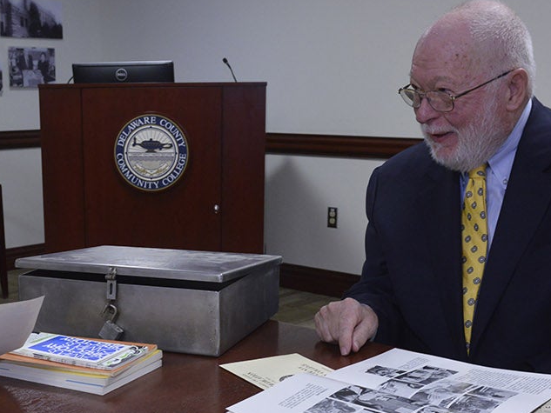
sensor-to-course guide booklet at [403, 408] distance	119 cm
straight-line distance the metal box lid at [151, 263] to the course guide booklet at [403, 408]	45 cm
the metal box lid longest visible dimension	37 cm
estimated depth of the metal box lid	150 cm
